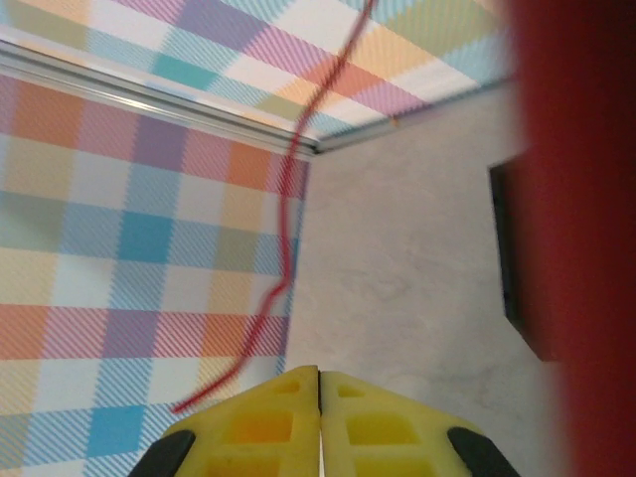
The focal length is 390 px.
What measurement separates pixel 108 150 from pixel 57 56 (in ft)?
0.508

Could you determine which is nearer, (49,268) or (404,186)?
(404,186)

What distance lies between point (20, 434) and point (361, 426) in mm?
784

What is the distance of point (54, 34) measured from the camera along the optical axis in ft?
1.736

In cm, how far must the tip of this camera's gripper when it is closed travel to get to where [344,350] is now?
57.4

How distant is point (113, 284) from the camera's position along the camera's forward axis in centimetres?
68.6

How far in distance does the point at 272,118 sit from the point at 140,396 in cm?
57.5

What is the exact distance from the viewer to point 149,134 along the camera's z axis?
70.6 cm

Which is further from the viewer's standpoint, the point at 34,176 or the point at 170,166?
the point at 170,166

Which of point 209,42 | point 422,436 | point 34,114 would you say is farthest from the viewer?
point 34,114

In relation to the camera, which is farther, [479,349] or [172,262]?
[172,262]

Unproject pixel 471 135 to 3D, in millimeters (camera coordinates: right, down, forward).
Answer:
(199, -131, 490)

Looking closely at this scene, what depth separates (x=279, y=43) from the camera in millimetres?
471

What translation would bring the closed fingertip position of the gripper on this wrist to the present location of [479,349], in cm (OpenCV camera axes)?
(18.6, 8.9, 34.7)

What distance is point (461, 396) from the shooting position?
45.0cm

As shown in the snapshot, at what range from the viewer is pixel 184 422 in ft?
0.217

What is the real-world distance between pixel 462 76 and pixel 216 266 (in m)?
0.548

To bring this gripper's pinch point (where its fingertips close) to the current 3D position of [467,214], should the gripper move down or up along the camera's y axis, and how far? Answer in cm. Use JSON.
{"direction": "up", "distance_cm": 6.7}

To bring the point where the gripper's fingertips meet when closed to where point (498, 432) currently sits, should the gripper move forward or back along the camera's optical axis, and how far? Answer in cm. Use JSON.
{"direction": "forward", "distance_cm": 31.5}

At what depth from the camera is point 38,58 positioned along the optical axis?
593 mm

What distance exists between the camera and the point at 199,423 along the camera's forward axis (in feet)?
0.217

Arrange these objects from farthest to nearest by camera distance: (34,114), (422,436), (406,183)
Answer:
(34,114) → (406,183) → (422,436)

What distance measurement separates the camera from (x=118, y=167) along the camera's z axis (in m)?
0.682

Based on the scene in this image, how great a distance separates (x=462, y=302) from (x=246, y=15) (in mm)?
410

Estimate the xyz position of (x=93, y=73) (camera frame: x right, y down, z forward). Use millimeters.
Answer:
(-357, -272, 630)

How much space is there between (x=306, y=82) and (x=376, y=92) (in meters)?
0.103

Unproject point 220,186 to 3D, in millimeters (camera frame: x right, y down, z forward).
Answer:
(-186, -107, 778)
